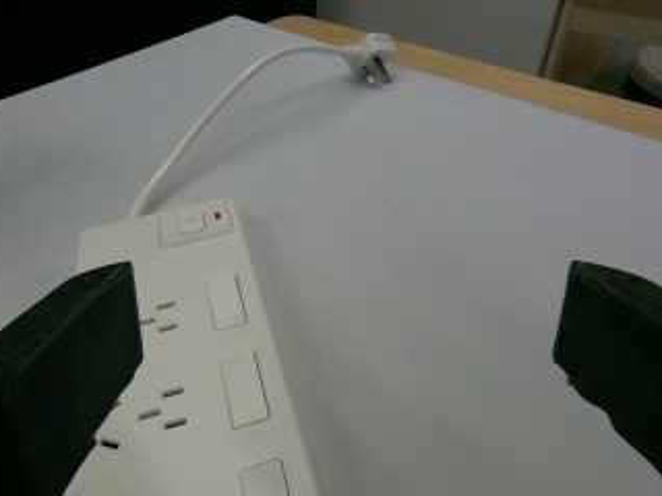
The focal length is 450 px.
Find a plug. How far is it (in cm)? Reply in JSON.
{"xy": [371, 54], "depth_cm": 37.0}
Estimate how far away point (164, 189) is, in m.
0.302
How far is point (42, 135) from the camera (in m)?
0.365
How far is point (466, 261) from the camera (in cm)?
23.7
